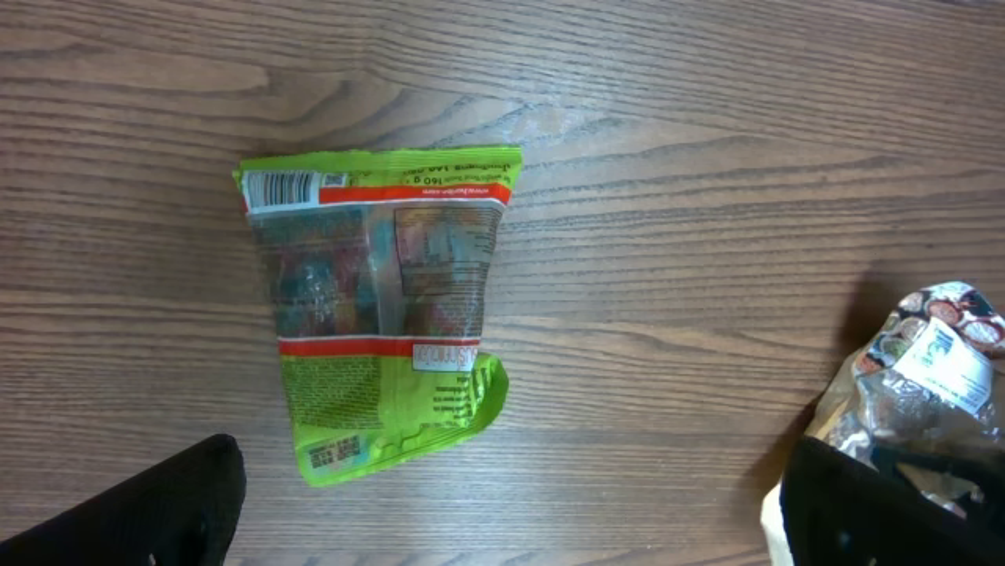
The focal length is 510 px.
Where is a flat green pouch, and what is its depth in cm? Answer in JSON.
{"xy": [385, 315], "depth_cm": 24.9}
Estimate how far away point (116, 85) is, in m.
0.245
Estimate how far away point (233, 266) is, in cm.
27.2
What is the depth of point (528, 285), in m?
0.300
